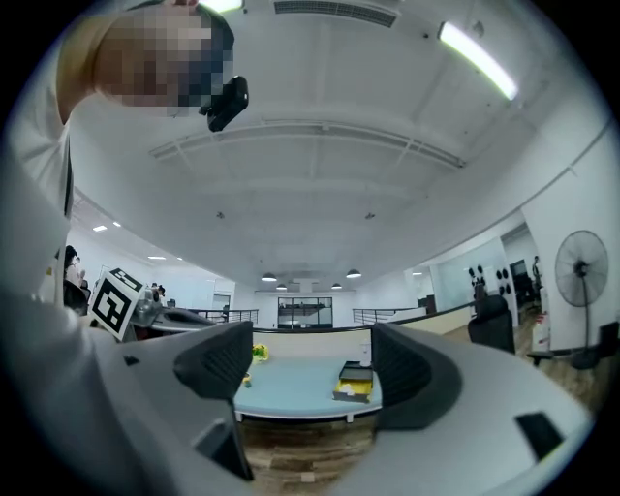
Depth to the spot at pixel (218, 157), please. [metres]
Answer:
2.090
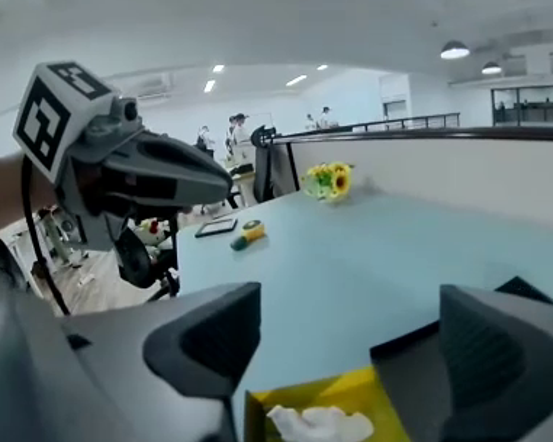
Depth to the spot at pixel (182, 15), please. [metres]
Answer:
2.137
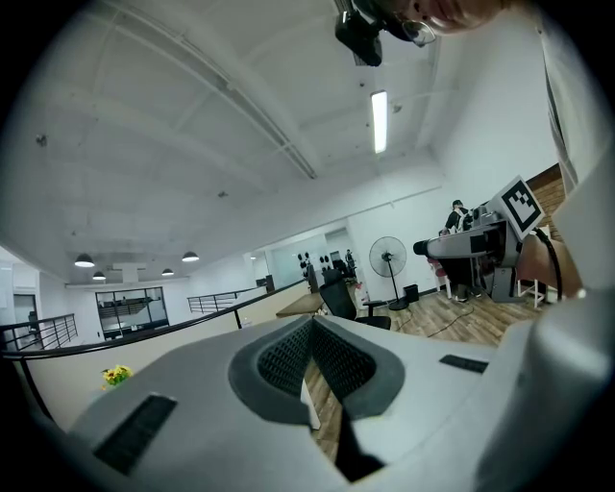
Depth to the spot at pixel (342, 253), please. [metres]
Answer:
5.745
